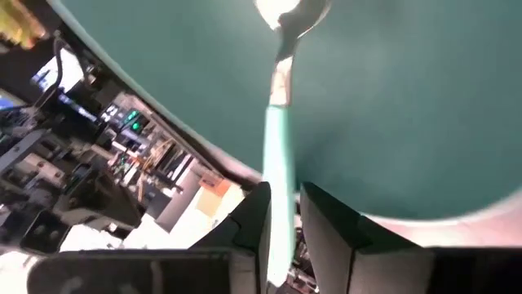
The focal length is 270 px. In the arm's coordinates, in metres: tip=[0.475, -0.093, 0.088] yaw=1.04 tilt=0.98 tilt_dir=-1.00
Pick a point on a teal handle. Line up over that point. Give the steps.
Teal handle: pixel (278, 156)
Spot straight below the gripper: (341, 113)
Offset right in the image ~ -0.012 m
Offset up in the image ~ 0.001 m
Image right, in the arm's axes = (cos(yaw), sin(yaw)) = (cos(1.04), sin(1.04)) = (0.506, 0.862)
Image up, in the arm's axes = (-sin(yaw), cos(yaw)) = (-0.862, 0.506)
Move = offset right * image right + offset up * image up = -0.012 * (0.506, 0.862) + 0.001 * (-0.862, 0.506) = (-0.007, -0.010) m
Target = tip + move = (0.475, -0.093) + (-0.007, -0.010) = (0.468, -0.103) m
Distance to move = sqrt((-0.007)**2 + (-0.010)**2) = 0.012 m
Already lined up (within 0.02 m)? 0.012 < 0.02, so yes
